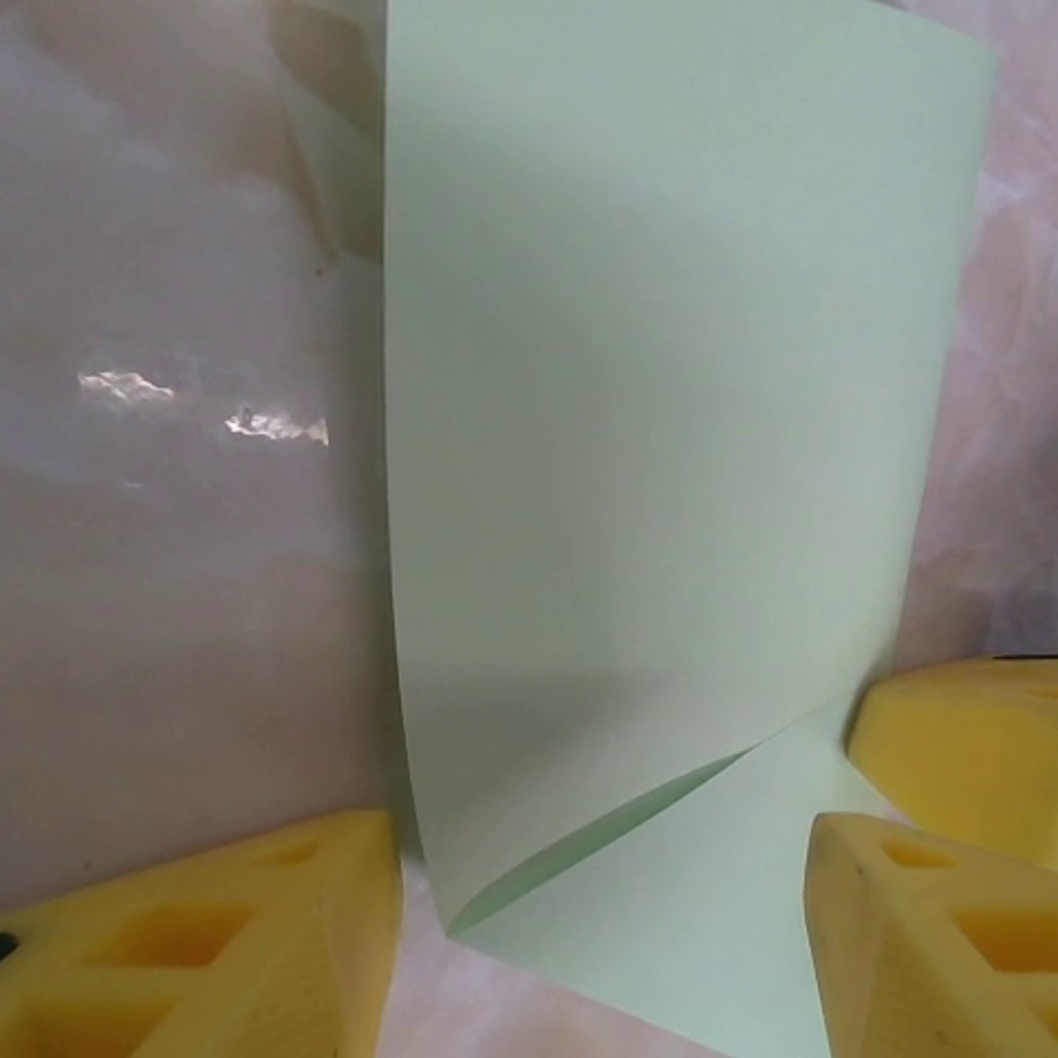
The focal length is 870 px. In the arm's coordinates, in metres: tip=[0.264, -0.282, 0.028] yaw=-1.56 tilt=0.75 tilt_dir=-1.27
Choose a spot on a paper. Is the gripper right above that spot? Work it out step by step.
Paper: at (677, 221)
Where the gripper would land: (519, 795)
Offset right in the image ≈ 0.025 m
Offset up in the image ≈ 0.067 m
Image right, in the arm's axes = (cos(yaw), sin(yaw)) = (cos(-1.56), sin(-1.56)) = (0.011, -1.000)
Image up, in the arm's axes = (-sin(yaw), cos(yaw)) = (1.000, 0.011)
Move = offset right × image right + offset up × image up = 0.025 × (0.011, -1.000) + 0.067 × (1.000, 0.011) = (0.067, -0.024) m
New position = tip + move = (0.264, -0.282) + (0.067, -0.024) = (0.331, -0.306) m
Length of the move = √(0.067² + (-0.024)²) = 0.071 m
Lined up (within 0.02 m)? 0.071 ≥ 0.02, so no
